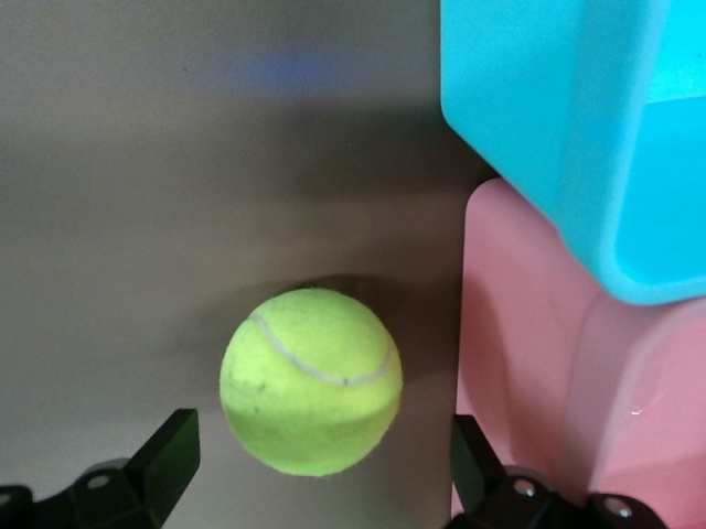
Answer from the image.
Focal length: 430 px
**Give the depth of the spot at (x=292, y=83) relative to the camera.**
5.5 inches.

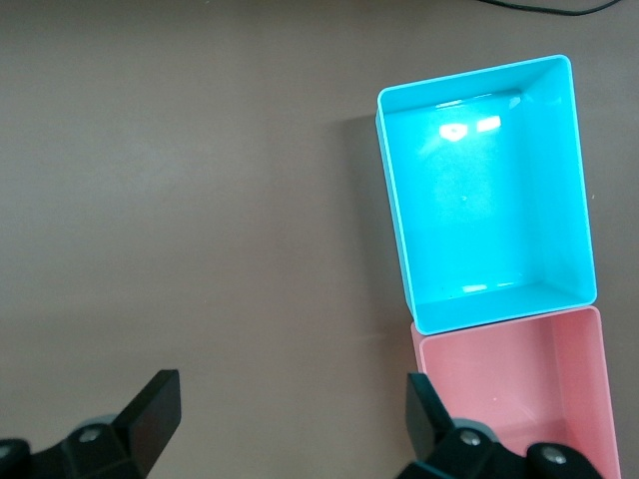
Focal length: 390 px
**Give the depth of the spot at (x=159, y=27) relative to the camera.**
22.2 inches.

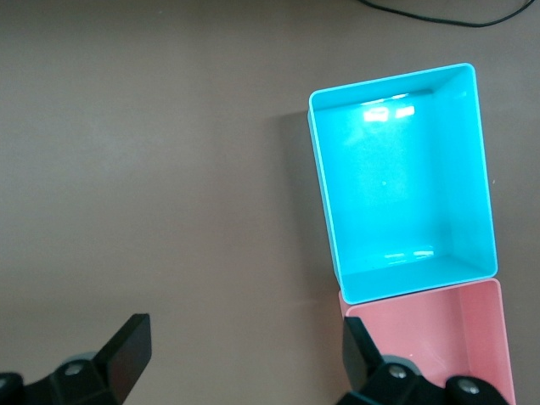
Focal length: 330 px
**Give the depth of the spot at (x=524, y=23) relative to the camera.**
21.8 inches.

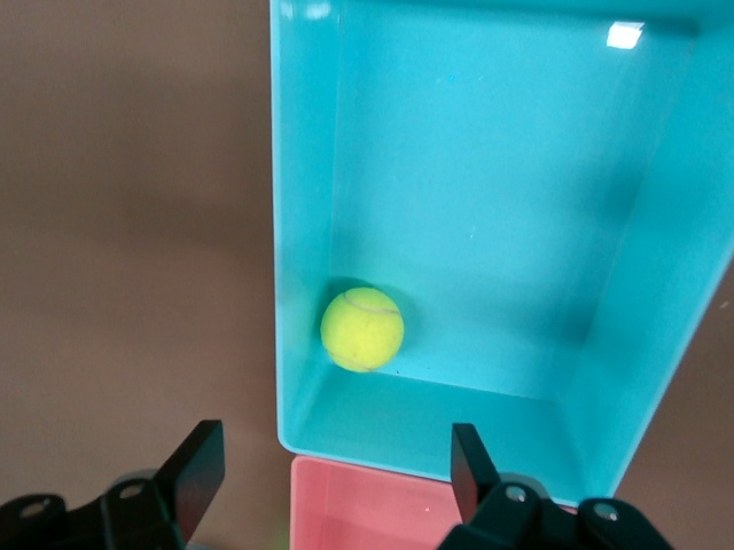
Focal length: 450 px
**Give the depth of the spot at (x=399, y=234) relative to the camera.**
13.6 inches.

